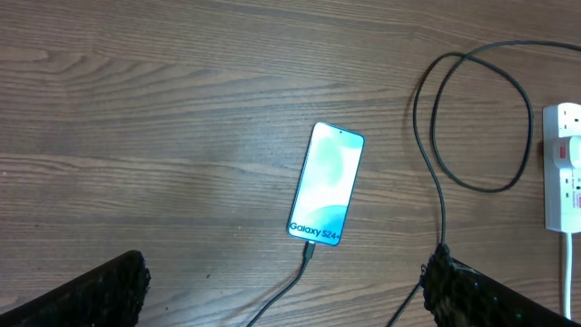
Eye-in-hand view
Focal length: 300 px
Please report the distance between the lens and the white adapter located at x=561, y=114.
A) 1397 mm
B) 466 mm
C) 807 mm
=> B
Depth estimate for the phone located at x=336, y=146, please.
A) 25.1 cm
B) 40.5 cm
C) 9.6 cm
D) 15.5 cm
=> B
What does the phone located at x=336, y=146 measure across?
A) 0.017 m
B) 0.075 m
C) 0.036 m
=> B
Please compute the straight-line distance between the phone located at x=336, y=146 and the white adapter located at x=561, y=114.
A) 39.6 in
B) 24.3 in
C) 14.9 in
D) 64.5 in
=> C
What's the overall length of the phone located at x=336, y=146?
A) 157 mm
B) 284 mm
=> A
